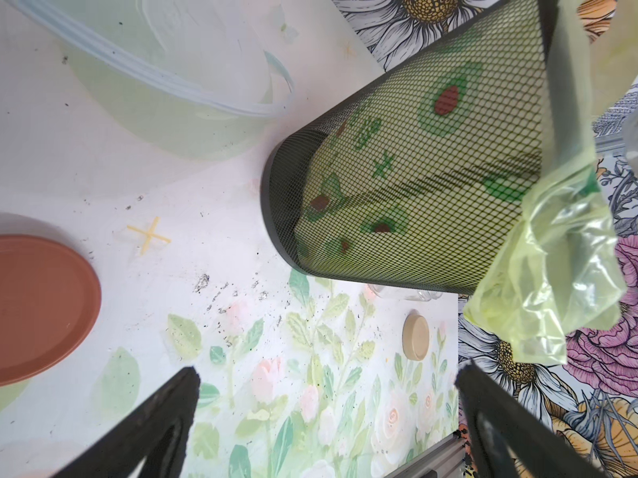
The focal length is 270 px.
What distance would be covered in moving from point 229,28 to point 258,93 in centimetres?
6.8

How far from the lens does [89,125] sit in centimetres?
20.9

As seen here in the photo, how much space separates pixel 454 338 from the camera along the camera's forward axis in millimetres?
716

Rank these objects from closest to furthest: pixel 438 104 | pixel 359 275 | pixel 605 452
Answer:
pixel 438 104
pixel 359 275
pixel 605 452

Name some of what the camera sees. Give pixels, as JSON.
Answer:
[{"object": "clear plastic bowl", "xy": [157, 74]}]

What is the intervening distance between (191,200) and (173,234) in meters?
0.033

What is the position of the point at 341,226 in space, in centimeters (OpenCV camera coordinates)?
(2.0, -1.1, 23.8)

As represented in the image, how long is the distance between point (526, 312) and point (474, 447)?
8.3 cm

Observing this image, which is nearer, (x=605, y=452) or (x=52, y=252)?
(x=52, y=252)

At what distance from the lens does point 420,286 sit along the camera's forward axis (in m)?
0.246

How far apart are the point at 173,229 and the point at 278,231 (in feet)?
0.329

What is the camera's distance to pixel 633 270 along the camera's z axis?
57.6cm

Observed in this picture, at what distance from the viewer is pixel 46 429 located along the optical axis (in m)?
0.185

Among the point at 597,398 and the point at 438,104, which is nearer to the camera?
the point at 438,104

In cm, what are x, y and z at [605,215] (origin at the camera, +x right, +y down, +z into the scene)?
(12.9, -1.0, 11.3)

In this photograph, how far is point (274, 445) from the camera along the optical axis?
0.303m

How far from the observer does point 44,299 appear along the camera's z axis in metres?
0.176

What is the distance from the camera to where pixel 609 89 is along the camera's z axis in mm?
232
